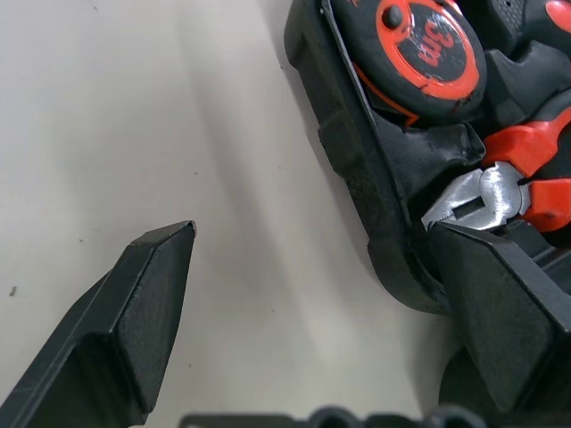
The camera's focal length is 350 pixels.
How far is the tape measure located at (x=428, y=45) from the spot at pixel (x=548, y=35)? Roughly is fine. Just about 7 cm.
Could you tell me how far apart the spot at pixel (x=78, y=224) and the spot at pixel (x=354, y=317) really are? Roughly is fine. My estimate is 9 cm.
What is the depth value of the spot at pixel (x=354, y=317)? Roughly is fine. Roughly 12 cm from the viewpoint.
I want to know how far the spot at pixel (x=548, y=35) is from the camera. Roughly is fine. The camera is 15 cm from the spot at pixel (x=548, y=35).
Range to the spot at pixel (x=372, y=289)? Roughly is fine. It's roughly 13 cm from the lens.
